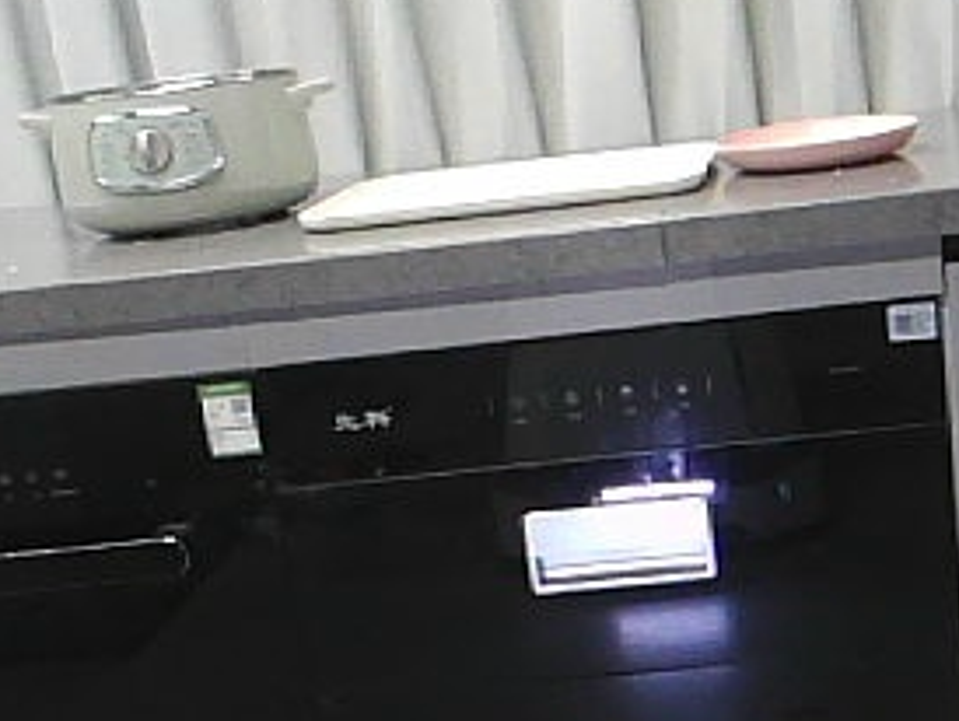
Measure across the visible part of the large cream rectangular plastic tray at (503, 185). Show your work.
Real span: about 38.2 cm
Edge pixels: (304, 208), (708, 163)
Span in the image = sqrt((708 - 304)^2 + (208 - 163)^2) = 406 px
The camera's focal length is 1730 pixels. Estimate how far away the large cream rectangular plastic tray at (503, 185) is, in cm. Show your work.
Distance from the camera = focal length * real span / span in the image = 1730 * 38.2 / 406 = 162.8 cm
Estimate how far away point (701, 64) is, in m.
2.020
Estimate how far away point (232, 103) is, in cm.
163.3
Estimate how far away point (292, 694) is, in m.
1.575
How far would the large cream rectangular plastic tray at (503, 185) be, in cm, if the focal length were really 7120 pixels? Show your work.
Distance from the camera = focal length * real span / span in the image = 7120 * 38.2 / 406 = 669.9 cm
